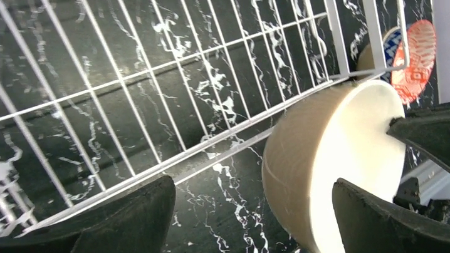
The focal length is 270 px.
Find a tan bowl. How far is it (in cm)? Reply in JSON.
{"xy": [323, 149], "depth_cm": 13.1}
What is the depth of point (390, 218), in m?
0.087
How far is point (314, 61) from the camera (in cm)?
39.7
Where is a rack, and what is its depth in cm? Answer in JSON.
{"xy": [19, 216], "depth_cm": 24.1}
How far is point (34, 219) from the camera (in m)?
0.247
